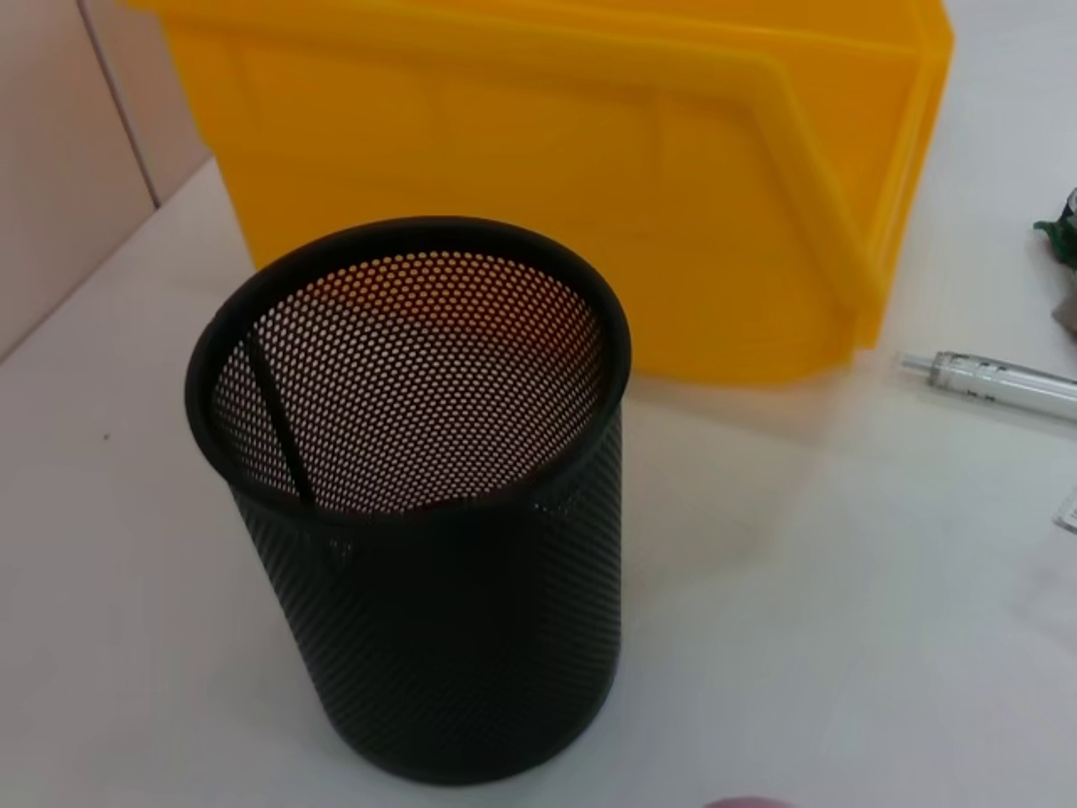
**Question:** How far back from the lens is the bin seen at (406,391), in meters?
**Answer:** Looks like 0.250 m.

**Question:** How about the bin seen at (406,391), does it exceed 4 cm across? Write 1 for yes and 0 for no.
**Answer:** 1

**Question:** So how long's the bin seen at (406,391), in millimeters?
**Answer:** It's 126 mm long.

